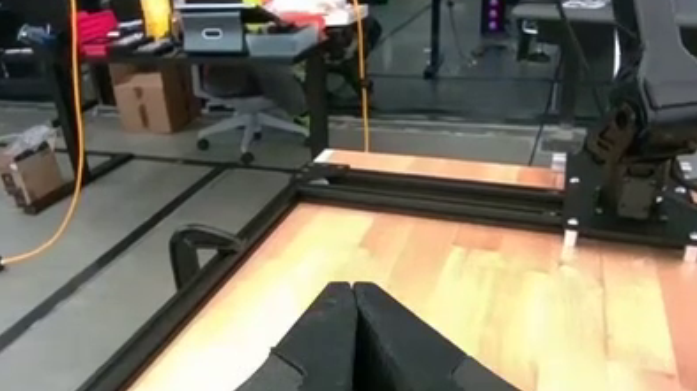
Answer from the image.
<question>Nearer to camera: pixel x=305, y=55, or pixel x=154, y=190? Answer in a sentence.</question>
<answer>Between pixel x=305, y=55 and pixel x=154, y=190, the one more in the foreground is pixel x=305, y=55.</answer>
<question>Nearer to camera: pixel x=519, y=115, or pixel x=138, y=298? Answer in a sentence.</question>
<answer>Between pixel x=519, y=115 and pixel x=138, y=298, the one more in the foreground is pixel x=138, y=298.</answer>
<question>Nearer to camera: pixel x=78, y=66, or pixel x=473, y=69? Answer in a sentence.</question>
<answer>Between pixel x=78, y=66 and pixel x=473, y=69, the one more in the foreground is pixel x=78, y=66.</answer>
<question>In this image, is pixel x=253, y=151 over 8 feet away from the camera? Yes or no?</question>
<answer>yes</answer>
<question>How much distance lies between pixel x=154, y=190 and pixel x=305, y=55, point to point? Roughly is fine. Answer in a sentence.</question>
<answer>The distance separating pixel x=154, y=190 and pixel x=305, y=55 is roughly 4 feet.</answer>
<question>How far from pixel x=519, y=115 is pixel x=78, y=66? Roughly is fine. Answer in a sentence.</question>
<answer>The distance of pixel x=78, y=66 from pixel x=519, y=115 is about 8 feet.</answer>
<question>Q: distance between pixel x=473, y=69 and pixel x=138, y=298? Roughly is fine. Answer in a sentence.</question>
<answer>Pixel x=473, y=69 and pixel x=138, y=298 are 9 feet apart.</answer>
